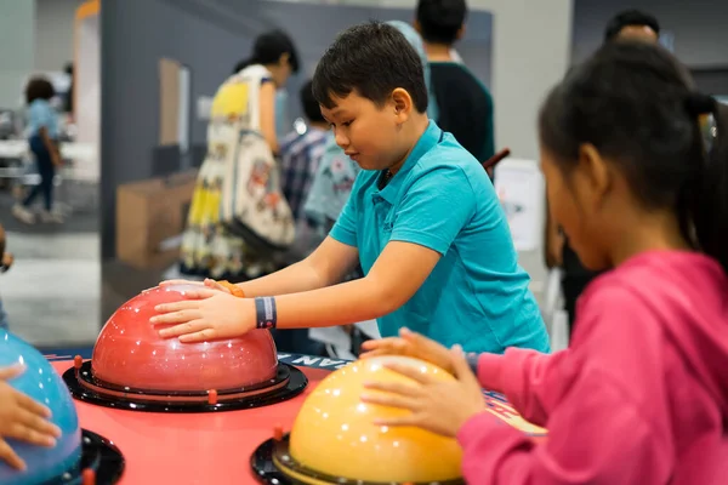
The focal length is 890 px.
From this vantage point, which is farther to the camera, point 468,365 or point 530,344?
point 530,344

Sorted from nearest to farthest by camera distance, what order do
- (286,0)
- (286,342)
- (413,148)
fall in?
(413,148)
(286,342)
(286,0)

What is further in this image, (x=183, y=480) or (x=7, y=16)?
(x=7, y=16)

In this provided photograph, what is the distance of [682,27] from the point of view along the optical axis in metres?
9.55

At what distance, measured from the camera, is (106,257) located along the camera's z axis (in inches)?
200

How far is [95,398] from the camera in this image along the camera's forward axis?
157cm

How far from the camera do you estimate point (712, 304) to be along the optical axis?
0.94m

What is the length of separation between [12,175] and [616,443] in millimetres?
11687

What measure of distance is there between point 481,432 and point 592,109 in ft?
1.26

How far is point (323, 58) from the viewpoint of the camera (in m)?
1.74

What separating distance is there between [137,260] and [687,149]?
448 centimetres

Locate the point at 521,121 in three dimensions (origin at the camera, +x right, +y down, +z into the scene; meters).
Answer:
(0.94, -0.73, 5.36)

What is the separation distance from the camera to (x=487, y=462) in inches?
39.1

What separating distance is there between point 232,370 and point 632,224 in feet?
2.74

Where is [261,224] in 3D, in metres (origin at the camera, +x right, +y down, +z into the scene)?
(-0.43, -0.07, 3.77)

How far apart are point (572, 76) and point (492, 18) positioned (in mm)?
4403

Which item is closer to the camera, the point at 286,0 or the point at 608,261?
the point at 608,261

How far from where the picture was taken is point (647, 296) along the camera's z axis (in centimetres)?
91

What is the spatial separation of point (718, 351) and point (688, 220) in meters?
0.16

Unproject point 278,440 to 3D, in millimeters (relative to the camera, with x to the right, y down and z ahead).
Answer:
(-127, 294, 1324)

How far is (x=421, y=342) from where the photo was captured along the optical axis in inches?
48.4

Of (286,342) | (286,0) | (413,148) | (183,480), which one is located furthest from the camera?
(286,0)

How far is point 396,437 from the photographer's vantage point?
1.16m
